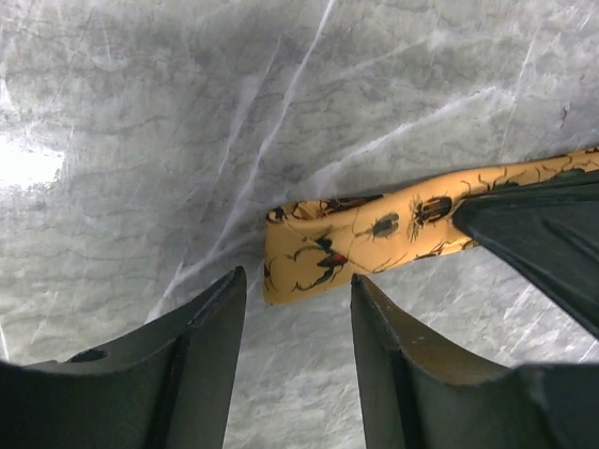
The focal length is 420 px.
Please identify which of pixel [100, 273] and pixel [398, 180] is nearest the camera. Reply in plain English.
Of pixel [398, 180] and pixel [100, 273], the one nearer the lens is pixel [100, 273].
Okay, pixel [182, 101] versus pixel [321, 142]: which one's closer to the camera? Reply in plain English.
Of the two, pixel [182, 101] and pixel [321, 142], the one nearest the camera is pixel [182, 101].
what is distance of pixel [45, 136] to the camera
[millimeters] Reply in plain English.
From the viewpoint of this photo, pixel [45, 136] is 123mm away.
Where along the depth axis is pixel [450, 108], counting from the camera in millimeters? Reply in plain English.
From the lens, pixel [450, 108] is about 166mm away.
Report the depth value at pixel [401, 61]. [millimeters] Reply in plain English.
The depth of pixel [401, 61] is 151mm.
